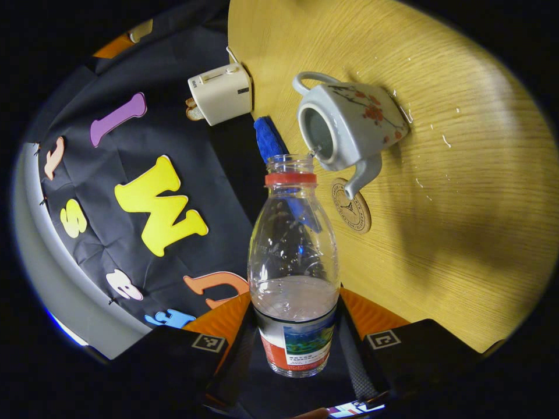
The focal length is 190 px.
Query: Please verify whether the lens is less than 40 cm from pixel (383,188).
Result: yes
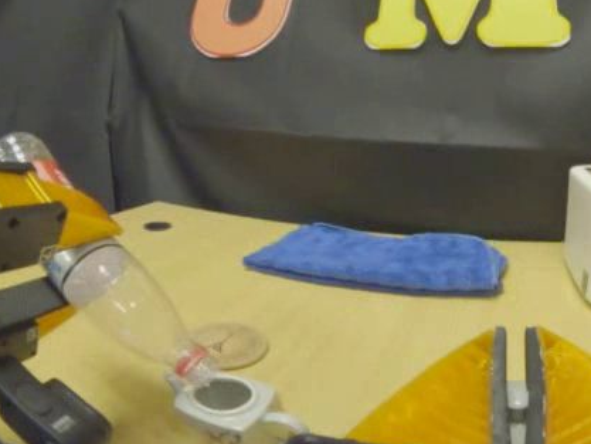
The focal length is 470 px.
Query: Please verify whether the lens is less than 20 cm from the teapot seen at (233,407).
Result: no
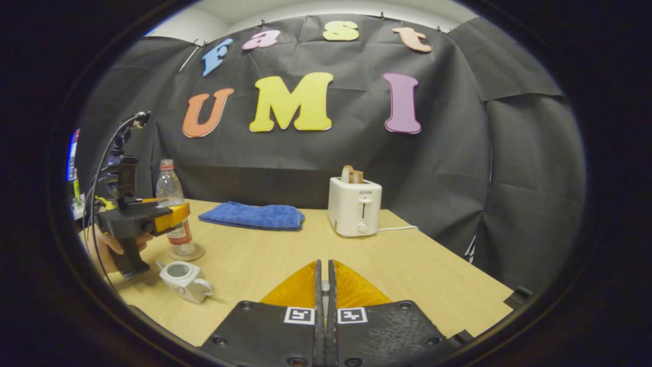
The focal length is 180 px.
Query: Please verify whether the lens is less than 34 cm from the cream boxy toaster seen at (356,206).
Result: no
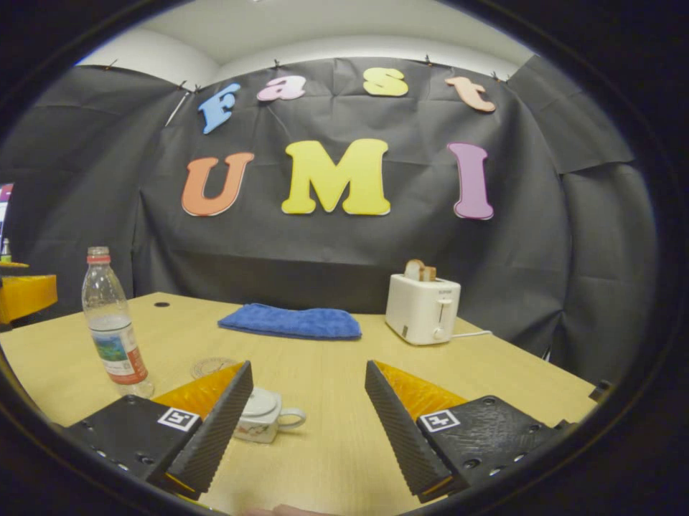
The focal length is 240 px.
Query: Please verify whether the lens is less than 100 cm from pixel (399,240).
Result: yes
